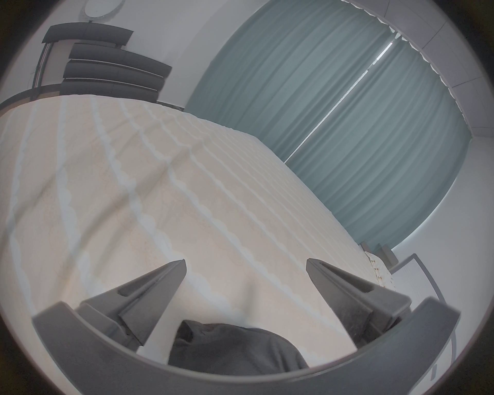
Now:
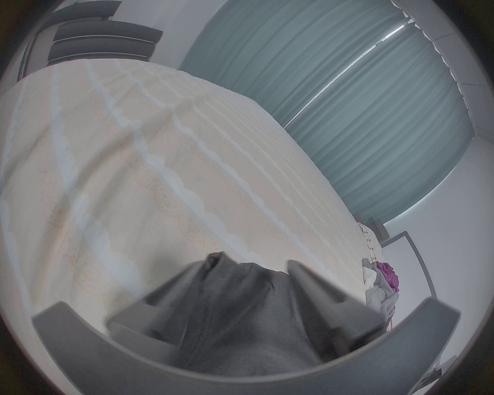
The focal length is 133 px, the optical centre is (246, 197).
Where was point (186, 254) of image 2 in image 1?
[172, 312]
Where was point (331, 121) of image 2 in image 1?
[331, 152]
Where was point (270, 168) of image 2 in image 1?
[265, 214]
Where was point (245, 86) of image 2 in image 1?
[247, 122]
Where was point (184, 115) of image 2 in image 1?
[180, 167]
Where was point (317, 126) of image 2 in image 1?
[317, 158]
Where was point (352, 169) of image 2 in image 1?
[354, 197]
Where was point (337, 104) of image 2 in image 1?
[335, 135]
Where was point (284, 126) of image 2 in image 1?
[285, 161]
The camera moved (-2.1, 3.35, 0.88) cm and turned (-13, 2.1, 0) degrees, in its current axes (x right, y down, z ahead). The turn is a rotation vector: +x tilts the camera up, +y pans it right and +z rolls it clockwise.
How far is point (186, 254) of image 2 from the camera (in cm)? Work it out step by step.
Same point in image 1: (172, 312)
Lens distortion: too large to triangulate
Depth by eye ≈ 8.8 cm
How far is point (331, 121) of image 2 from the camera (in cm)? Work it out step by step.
Same point in image 1: (331, 152)
Lens distortion: too large to triangulate
Depth by eye ≈ 100.1 cm
